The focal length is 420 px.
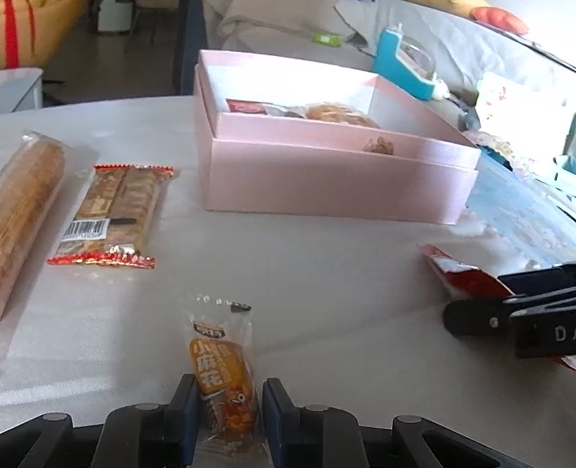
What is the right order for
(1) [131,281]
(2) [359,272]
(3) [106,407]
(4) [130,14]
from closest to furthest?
(3) [106,407] < (1) [131,281] < (2) [359,272] < (4) [130,14]

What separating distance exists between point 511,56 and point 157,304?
1.311 m

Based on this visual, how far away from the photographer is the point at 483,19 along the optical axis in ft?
4.110

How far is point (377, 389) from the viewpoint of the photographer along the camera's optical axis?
182mm

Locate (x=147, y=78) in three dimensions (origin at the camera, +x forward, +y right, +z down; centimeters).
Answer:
(228.1, -79.0, -93.5)

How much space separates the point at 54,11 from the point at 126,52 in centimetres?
149.3

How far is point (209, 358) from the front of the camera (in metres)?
0.149

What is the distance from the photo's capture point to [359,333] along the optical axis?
0.687ft

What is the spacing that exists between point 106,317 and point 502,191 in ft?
2.155

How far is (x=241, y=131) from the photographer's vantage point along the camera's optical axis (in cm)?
24.8

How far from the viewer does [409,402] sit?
0.179 metres

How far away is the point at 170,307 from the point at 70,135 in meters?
0.230

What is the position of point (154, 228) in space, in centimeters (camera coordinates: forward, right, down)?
(24.7, -8.0, -0.5)

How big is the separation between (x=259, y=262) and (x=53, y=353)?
0.402 feet

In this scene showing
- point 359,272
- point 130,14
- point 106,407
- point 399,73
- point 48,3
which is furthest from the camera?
point 130,14

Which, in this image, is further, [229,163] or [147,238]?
[229,163]

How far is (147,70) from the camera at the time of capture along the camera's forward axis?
244.8cm

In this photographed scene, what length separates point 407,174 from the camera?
0.291m

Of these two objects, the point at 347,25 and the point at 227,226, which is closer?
the point at 227,226

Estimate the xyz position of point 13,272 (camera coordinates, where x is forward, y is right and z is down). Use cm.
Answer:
(17.3, -13.1, 1.5)

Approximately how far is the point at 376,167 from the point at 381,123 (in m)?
0.186

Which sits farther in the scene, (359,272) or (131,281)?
(359,272)

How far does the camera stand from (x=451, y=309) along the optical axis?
221mm
